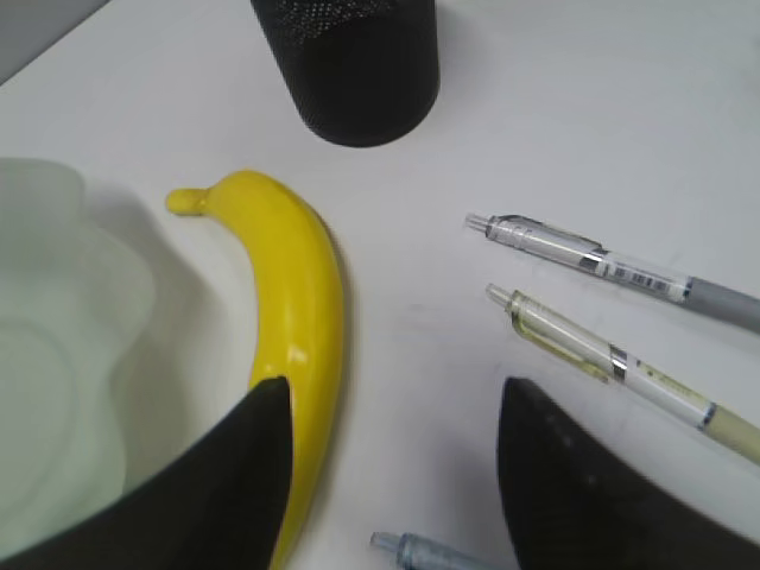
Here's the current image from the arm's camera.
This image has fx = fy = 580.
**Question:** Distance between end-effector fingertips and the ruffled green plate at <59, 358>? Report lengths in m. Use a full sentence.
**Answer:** The gap from the gripper tips to the ruffled green plate at <59, 358> is around 0.209 meters.

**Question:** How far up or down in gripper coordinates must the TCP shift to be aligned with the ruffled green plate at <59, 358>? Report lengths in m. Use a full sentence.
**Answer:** The gripper's vertical error to the ruffled green plate at <59, 358>, expressed in its own frame, is 0.060 meters down.

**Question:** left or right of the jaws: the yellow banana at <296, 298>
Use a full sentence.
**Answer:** The lateral correction needed for the yellow banana at <296, 298> is to the left.

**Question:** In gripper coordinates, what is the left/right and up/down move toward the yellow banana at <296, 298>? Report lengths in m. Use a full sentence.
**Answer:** The sideways and vertical offset from the gripper's axis to the yellow banana at <296, 298> is 0.037 meters left and 0.021 meters down.

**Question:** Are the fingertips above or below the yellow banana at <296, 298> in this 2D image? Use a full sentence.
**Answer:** In the 2D image, the fingertips are below the yellow banana at <296, 298>.

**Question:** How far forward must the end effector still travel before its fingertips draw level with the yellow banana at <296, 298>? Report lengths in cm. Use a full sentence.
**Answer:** The gripper's remaining advance to be level with the yellow banana at <296, 298> is 11.4 centimeters.

